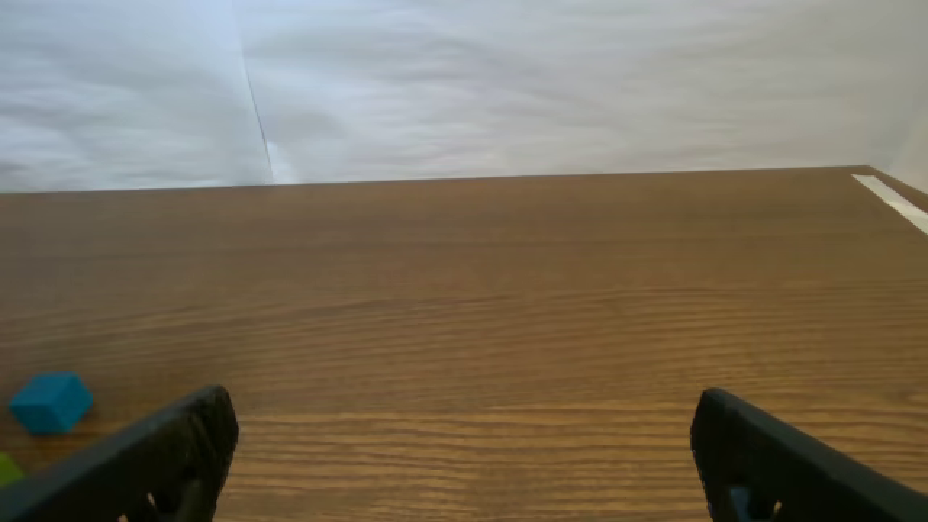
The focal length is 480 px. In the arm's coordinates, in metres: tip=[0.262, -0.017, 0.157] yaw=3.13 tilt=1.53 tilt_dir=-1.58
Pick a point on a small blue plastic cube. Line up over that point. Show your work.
Small blue plastic cube: at (50, 405)
Where the gripper would land: below the image
Offset right in the image ≈ -0.269 m
Offset up in the image ≈ 0.135 m
Image right, in the arm's axes = (cos(yaw), sin(yaw)) = (cos(3.13), sin(3.13)) = (-1.000, 0.012)
Image up, in the arm's axes = (-sin(yaw), cos(yaw)) = (-0.012, -1.000)
Move = offset right × image right + offset up × image up = -0.269 × (-1.000, 0.012) + 0.135 × (-0.012, -1.000) = (0.267, -0.138) m
Target = tip + move = (0.262, -0.017) + (0.267, -0.138) = (0.529, -0.155) m
Distance to move = √(0.267² + (-0.138)²) = 0.301 m
Already lined up (within 0.02 m)? 0.301 ≥ 0.02, so no
